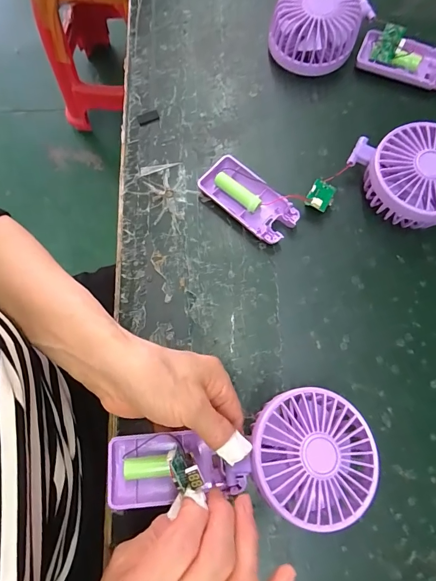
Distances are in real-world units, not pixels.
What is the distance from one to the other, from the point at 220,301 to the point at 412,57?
0.316 m

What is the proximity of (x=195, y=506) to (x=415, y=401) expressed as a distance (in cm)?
20.0

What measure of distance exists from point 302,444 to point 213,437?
0.200 ft

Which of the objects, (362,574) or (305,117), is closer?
(362,574)

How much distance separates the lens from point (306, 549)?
0.274 m

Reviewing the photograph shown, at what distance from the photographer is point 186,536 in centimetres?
19.3

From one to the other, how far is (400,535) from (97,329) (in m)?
0.273

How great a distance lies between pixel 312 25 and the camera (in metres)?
0.343

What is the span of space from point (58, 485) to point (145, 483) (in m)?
0.066

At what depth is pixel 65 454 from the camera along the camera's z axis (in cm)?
27.0

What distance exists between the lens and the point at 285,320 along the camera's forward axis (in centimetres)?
31.4

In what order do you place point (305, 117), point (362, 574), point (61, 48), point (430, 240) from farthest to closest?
point (61, 48), point (305, 117), point (430, 240), point (362, 574)

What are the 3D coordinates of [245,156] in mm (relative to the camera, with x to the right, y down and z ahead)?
(27, -134, 356)

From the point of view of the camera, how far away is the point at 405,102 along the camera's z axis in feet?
1.238

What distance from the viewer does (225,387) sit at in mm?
252

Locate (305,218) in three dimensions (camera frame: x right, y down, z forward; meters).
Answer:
(0.083, -0.069, 0.343)

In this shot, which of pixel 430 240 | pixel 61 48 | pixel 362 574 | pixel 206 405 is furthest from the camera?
pixel 61 48

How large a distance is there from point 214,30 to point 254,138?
0.147 meters

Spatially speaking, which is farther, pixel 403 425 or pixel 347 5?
pixel 347 5

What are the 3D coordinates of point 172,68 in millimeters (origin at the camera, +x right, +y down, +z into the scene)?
(-51, -242, 383)

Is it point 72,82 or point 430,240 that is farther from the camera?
point 72,82

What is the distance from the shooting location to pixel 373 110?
377 millimetres

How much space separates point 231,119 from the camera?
1.203ft
